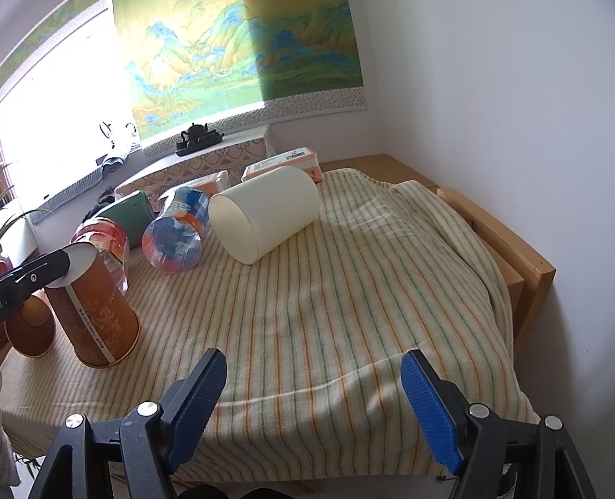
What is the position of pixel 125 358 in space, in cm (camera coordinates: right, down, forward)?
(-15.1, 8.6, 18.3)

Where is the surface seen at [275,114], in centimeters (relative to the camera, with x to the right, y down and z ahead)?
(-19.7, -83.7, 158.1)

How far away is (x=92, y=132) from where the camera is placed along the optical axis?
1503 millimetres

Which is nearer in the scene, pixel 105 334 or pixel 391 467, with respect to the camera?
pixel 391 467

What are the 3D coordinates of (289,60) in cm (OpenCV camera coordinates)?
(-10.8, -114.8, 141.0)

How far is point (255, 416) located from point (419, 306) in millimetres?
121

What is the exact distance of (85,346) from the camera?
0.529 feet

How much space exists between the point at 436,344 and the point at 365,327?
0.048 meters

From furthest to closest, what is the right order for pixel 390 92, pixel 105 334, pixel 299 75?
pixel 299 75 > pixel 390 92 > pixel 105 334

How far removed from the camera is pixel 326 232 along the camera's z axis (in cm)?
28.7

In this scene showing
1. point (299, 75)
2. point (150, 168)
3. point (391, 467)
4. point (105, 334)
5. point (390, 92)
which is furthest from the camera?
point (299, 75)

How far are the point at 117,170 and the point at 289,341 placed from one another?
2.002 m

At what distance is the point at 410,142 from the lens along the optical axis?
132.6 cm

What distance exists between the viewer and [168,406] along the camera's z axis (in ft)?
0.225

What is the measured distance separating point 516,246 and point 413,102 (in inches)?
46.31

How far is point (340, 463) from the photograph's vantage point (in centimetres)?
13.0

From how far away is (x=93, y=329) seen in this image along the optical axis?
16.4 centimetres

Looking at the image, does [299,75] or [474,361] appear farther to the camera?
[299,75]

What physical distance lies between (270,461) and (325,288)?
0.415 feet

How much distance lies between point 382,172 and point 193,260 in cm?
132.0

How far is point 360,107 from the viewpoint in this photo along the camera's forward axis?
1.600 m

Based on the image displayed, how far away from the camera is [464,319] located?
154mm

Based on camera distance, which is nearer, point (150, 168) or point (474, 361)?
point (474, 361)
